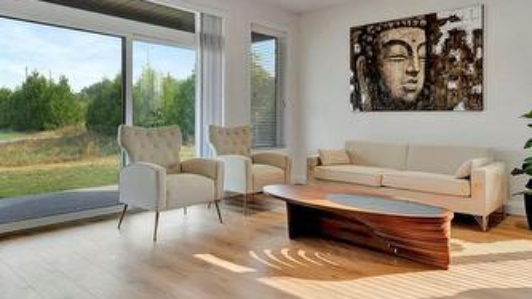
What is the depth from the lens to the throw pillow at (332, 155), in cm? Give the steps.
Edges: (318, 157), (349, 156)
True size parallel to the image plane ~ 38.6 cm
Apparent size = sqrt((349 - 318)**2 + (157 - 156)**2) = 31 px
Focal length ~ 380 px
Depth = focal length * true size / apparent size = 380 * 38.6 / 31 = 473.2 cm
